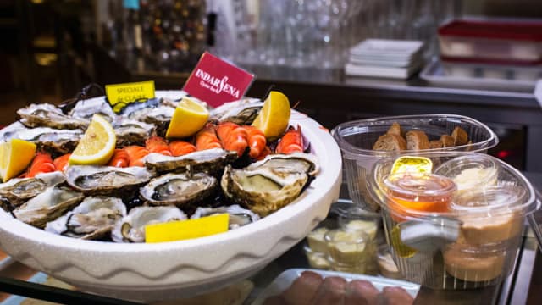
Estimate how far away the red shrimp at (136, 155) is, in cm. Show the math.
Opposite edges: (125, 152), (149, 152)
True span: about 3.7 cm
Span in pixels = 149 - 125 = 24 px
Focal length: about 670 px
Depth = focal length * true span / span in pixels = 670 * 3.7 / 24 = 103.3 cm
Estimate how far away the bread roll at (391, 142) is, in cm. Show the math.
Opposite edges: (372, 146), (406, 146)
True span: about 5.7 cm
Span in pixels = 406 - 372 = 34 px
Depth = focal length * true span / span in pixels = 670 * 5.7 / 34 = 112.3 cm
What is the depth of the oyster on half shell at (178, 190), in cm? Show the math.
Opposite edges: (140, 189), (215, 189)
True span: about 10.4 cm
Span in pixels = 215 - 140 = 75 px
Depth = focal length * true span / span in pixels = 670 * 10.4 / 75 = 92.9 cm
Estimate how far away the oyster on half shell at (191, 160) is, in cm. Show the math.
Opposite edges: (144, 159), (237, 157)
True span: about 13.6 cm
Span in pixels = sqrt((237 - 144)^2 + (159 - 157)^2) = 93 px
Depth = focal length * true span / span in pixels = 670 * 13.6 / 93 = 98.0 cm
